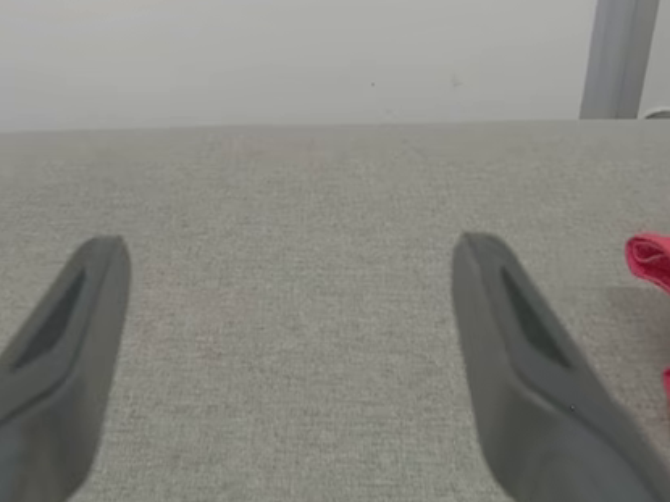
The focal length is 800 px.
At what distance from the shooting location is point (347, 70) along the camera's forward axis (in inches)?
25.38

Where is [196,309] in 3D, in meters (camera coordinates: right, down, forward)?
(-0.055, 0.023, 0.320)

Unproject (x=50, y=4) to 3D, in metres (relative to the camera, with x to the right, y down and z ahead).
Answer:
(-0.225, -0.193, 0.592)

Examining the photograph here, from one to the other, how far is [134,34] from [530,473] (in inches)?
23.12

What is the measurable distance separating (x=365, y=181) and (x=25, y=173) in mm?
181

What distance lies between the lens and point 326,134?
17.95 inches

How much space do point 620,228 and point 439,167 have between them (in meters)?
0.10

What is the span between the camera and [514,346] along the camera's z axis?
9.2 centimetres

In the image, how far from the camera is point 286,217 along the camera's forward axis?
0.38 metres

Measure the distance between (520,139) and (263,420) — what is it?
0.829 ft

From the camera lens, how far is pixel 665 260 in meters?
0.29

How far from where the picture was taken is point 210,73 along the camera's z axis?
0.64 meters

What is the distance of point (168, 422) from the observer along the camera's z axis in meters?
0.28

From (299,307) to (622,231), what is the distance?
0.16 m

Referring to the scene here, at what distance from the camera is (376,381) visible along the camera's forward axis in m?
0.29

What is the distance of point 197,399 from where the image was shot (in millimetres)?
283

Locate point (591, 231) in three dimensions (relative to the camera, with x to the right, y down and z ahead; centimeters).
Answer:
(11.6, -1.0, 37.4)

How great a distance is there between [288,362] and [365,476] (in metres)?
0.05
